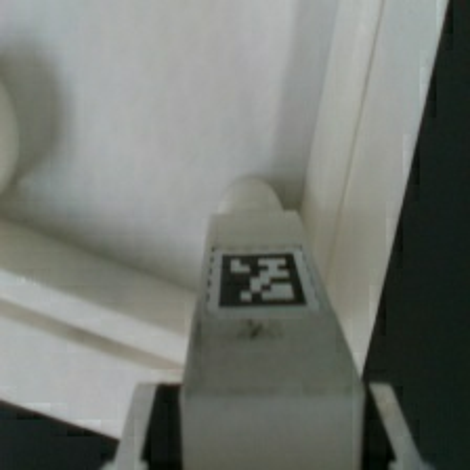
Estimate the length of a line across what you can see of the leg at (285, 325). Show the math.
Actual span ≈ 3.0 cm
Opposite edges: (194, 325), (338, 325)
Span in pixels = 338 - 194 = 144 px
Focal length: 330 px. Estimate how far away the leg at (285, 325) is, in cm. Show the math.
Depth = focal length · actual span / span in pixels = 330 · 3.0 / 144 = 6.9 cm
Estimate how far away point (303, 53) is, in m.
0.130
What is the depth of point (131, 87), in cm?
12.9
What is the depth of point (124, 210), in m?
0.137
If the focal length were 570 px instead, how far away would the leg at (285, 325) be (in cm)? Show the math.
Depth = focal length · actual span / span in pixels = 570 · 3.0 / 144 = 11.9 cm
